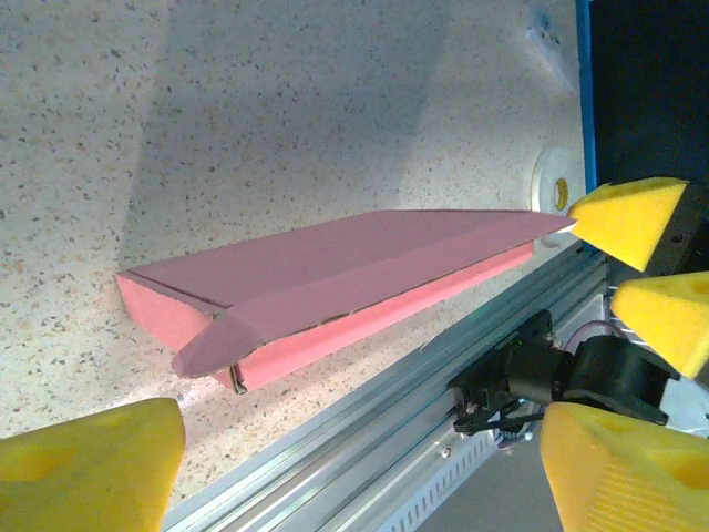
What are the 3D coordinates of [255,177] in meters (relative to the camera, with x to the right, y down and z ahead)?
(-0.064, -0.056, 0.277)

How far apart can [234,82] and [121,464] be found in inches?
9.55

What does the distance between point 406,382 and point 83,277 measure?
0.27 m

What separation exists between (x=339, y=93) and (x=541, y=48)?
302mm

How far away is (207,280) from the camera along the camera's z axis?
172 millimetres

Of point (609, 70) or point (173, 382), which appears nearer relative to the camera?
point (173, 382)

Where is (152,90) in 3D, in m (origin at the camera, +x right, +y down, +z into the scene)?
(-0.110, -0.095, 0.233)

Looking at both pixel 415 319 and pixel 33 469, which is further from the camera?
pixel 415 319

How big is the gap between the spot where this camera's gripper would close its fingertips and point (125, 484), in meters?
0.04

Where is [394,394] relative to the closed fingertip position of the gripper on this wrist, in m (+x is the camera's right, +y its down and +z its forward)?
(0.035, 0.080, 0.291)

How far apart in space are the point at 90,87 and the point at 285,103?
0.376ft

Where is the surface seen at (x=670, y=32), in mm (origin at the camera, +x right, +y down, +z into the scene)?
(405, -298, 547)

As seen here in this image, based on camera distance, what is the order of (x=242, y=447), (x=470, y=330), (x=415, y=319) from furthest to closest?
(x=470, y=330), (x=415, y=319), (x=242, y=447)

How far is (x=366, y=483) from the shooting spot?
36.5cm

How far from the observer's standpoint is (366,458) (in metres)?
0.36

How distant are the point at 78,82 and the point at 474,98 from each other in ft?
1.12

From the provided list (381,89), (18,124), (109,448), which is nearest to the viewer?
(109,448)

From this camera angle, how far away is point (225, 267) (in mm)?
195

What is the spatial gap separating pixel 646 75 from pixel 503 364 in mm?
444

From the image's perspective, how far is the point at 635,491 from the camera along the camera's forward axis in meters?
0.06

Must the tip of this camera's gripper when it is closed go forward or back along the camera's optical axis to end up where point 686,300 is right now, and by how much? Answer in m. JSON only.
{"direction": "forward", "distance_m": 0.068}

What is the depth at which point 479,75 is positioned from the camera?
429mm

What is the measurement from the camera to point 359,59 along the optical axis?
326mm

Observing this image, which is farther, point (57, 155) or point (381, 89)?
point (381, 89)

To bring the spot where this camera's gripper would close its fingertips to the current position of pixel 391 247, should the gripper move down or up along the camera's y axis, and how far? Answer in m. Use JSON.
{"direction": "up", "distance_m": 0.042}

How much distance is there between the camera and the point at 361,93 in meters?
0.33

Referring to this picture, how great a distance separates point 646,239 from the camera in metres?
0.26
